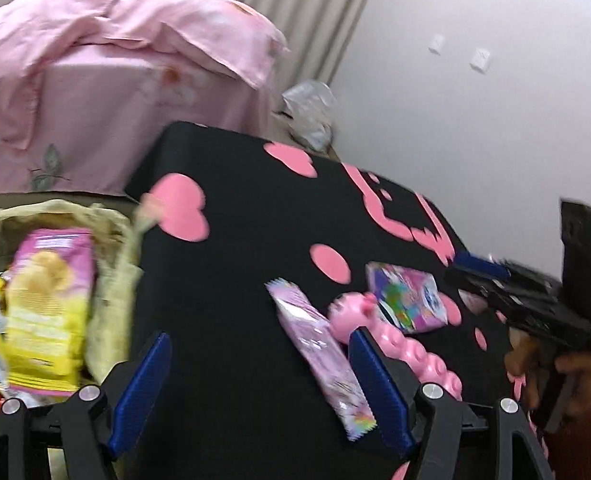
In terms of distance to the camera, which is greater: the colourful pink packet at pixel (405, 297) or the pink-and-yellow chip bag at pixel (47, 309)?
the colourful pink packet
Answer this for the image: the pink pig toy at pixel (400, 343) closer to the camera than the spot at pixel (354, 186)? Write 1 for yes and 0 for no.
1
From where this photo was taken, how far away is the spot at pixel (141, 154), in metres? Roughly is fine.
0.44 m
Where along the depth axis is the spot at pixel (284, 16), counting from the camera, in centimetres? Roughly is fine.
165 cm
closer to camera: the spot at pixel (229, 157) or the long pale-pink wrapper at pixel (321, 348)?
the long pale-pink wrapper at pixel (321, 348)
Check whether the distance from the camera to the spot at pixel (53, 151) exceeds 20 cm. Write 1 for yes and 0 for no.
1
